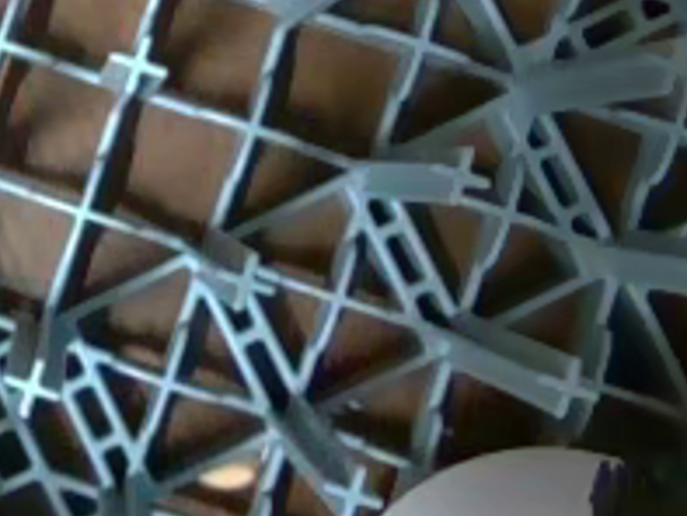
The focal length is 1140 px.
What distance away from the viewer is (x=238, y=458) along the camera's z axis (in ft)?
1.072

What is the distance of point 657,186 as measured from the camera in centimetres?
34.9

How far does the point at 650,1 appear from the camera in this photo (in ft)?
1.140

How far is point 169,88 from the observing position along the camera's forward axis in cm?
32.0

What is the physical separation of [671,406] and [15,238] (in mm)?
185

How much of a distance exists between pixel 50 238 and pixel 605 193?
156 mm

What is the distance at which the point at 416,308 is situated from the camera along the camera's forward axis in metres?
0.329

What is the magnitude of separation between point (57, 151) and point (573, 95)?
0.142 meters

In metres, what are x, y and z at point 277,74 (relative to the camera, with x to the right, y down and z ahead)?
(-0.019, -0.052, 0.324)

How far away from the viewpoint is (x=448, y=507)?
303 millimetres

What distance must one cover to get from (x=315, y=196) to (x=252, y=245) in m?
0.023

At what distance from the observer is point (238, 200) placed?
1.066 feet

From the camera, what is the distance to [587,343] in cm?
33.9

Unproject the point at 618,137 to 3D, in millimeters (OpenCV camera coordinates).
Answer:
(74, -35, 346)

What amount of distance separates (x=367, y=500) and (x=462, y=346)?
48 mm

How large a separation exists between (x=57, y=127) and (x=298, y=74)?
7.0 centimetres

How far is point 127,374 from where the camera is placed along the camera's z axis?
0.316 meters

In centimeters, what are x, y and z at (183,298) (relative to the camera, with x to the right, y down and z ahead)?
(-4.5, 1.1, 32.1)
